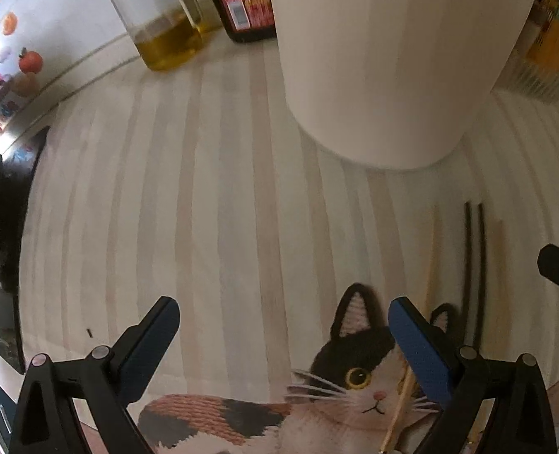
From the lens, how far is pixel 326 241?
6.70 inches

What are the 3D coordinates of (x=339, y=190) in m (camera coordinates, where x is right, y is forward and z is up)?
(0.043, 0.178, 0.026)

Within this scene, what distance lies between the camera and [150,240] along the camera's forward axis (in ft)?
0.611

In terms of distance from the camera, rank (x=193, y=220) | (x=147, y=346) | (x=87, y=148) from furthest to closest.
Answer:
1. (x=87, y=148)
2. (x=193, y=220)
3. (x=147, y=346)

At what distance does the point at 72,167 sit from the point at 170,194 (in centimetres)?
17.3

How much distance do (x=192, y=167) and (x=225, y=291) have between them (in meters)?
0.105

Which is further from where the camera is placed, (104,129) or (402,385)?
(104,129)

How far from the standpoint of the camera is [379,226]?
0.552ft

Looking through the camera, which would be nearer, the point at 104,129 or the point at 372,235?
the point at 372,235

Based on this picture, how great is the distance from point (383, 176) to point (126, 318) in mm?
234

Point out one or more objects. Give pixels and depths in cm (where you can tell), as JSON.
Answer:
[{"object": "wooden chopstick", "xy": [430, 275], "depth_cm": 15.4}, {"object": "tall white holder", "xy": [384, 68]}, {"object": "oil bottle", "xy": [160, 26], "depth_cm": 18.3}, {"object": "cat-shaped mat", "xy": [322, 399], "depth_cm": 14.0}]

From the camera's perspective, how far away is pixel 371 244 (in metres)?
0.166

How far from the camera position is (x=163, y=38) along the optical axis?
0.197m

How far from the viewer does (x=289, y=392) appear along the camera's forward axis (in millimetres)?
145

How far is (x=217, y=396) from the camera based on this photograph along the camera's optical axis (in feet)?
0.488

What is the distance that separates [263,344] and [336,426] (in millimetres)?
82

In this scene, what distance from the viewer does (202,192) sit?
7.51 inches

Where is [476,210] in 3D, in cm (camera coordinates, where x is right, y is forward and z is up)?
(16.0, 16.0, 1.3)
